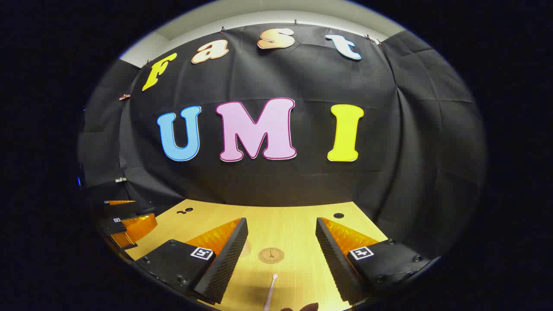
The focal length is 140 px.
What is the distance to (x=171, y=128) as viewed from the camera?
0.581 meters

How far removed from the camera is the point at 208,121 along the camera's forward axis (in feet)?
1.948

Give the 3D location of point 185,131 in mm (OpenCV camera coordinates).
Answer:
(-475, -164, 599)

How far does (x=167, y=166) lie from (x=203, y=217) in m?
0.418

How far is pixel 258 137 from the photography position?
622mm

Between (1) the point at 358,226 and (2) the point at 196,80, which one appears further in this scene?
(2) the point at 196,80

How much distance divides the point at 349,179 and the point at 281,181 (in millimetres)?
365

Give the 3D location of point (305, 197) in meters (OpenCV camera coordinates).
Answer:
(0.152, 0.231, 0.710)

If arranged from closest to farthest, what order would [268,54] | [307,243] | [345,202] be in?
[307,243] → [268,54] → [345,202]

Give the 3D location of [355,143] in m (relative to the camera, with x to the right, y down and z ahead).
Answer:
(0.395, -0.091, 0.613)

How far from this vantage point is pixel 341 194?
69.7 centimetres

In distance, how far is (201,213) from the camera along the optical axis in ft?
2.049

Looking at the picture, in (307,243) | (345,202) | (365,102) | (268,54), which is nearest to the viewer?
(307,243)

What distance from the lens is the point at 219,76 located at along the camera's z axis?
519 millimetres

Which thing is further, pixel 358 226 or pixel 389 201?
pixel 389 201

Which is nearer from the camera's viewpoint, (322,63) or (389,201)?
(322,63)

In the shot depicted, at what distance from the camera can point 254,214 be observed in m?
0.642

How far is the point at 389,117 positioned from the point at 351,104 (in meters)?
0.275

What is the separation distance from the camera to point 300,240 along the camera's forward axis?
0.433m

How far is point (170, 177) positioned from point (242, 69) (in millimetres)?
812

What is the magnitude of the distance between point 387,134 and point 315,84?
50.3cm

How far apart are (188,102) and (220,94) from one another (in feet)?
0.631

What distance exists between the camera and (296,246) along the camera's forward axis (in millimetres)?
401
